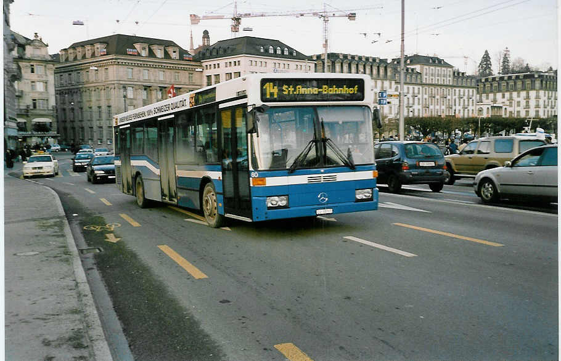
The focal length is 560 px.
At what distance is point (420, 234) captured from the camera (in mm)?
9805

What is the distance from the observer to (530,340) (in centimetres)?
458

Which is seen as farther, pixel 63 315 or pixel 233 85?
pixel 233 85

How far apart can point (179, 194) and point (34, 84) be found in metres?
71.0

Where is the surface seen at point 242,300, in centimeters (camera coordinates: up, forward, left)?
(-129, 605, 41)

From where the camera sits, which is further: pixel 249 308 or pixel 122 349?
pixel 249 308

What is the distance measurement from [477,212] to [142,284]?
8399 millimetres

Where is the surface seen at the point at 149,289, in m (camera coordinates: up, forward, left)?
(-1.29, 6.66, 1.55)

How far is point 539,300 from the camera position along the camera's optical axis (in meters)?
5.68

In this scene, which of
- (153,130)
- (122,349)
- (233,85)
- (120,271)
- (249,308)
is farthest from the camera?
(153,130)

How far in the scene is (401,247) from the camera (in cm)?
864

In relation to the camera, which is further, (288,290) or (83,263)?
(83,263)

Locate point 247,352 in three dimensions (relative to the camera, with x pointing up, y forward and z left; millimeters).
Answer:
(-1387, 4555, 267)

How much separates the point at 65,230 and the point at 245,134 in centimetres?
420

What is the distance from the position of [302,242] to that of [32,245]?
4.42 meters

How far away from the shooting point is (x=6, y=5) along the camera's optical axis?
892 cm

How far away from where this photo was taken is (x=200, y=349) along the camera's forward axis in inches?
183

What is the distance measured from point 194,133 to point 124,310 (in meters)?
6.32

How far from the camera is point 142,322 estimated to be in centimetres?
545

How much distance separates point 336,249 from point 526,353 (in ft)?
14.8

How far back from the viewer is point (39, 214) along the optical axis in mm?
13648

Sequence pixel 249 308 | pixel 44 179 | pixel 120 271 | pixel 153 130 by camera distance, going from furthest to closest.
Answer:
pixel 44 179
pixel 153 130
pixel 120 271
pixel 249 308

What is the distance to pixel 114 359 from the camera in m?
4.58
